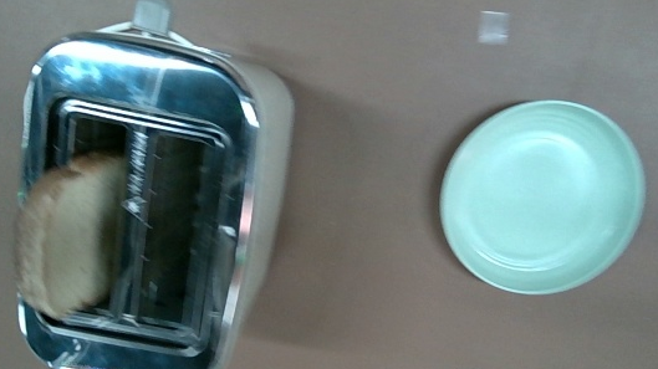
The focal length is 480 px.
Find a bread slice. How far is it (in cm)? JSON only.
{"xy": [66, 223], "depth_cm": 29.5}
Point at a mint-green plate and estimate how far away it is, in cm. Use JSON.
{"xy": [545, 188], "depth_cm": 49.1}
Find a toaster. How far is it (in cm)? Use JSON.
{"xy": [197, 117], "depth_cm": 30.2}
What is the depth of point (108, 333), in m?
0.342
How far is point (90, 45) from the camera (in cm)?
29.3
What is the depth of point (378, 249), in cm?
51.4
